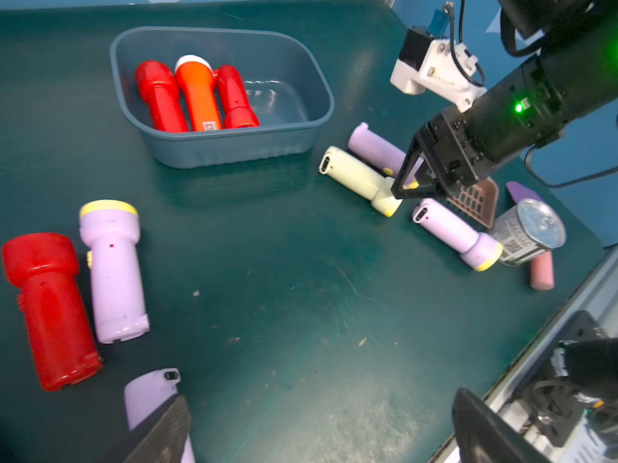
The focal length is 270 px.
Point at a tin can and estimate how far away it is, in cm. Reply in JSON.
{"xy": [530, 230], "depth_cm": 34.1}
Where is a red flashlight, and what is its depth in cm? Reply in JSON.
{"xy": [40, 258], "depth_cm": 21.0}
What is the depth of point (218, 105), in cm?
34.9
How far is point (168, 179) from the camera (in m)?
0.306
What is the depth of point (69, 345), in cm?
20.0
